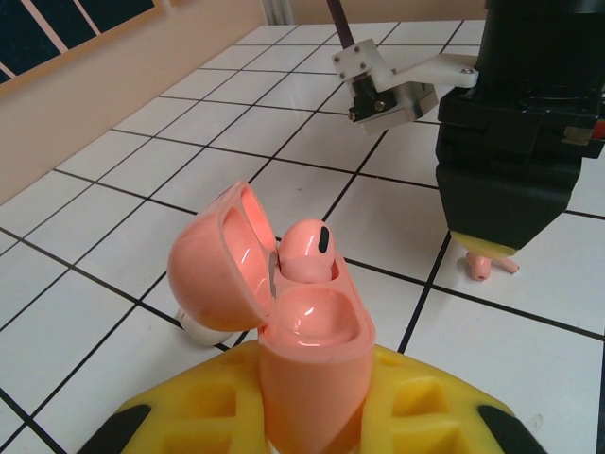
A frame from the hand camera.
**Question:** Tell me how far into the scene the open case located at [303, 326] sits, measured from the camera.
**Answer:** around 7.2 cm

